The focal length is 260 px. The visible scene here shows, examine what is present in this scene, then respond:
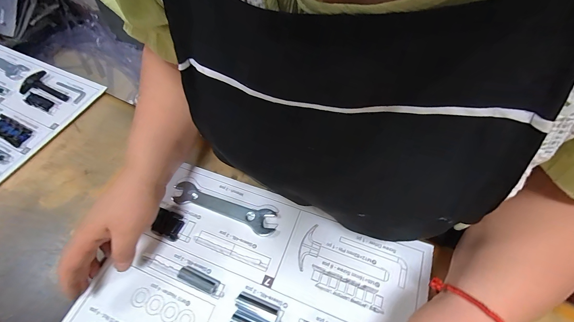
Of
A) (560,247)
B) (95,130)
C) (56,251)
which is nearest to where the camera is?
(560,247)

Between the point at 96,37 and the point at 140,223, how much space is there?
226.7 centimetres

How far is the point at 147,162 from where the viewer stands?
300 millimetres

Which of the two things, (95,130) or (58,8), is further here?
(58,8)

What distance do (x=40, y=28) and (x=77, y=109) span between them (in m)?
1.91

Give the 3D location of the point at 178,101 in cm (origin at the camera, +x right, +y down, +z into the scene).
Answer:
(-13.5, -7.4, 32.7)

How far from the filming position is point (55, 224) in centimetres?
36.2

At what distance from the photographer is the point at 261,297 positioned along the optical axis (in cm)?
30.0

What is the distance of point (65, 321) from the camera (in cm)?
29.5

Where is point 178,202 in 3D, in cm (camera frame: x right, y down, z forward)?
(-15.1, 5.7, 36.6)

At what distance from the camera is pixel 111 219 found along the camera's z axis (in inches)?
10.67

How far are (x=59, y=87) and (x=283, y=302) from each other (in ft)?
1.94

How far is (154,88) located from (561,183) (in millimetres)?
406

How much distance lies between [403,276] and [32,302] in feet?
1.44

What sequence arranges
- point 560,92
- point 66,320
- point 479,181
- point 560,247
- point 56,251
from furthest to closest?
point 56,251
point 66,320
point 560,247
point 479,181
point 560,92

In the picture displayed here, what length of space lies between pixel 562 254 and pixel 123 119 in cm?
58.4

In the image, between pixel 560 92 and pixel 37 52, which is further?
pixel 37 52

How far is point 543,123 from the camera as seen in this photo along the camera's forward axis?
133 millimetres

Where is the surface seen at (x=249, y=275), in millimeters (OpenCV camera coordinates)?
(-44, 137, 313)

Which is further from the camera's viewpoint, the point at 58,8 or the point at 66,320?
the point at 58,8

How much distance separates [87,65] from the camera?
1.75 metres

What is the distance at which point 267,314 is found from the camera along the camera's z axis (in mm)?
285

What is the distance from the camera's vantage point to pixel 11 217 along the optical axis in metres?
0.37
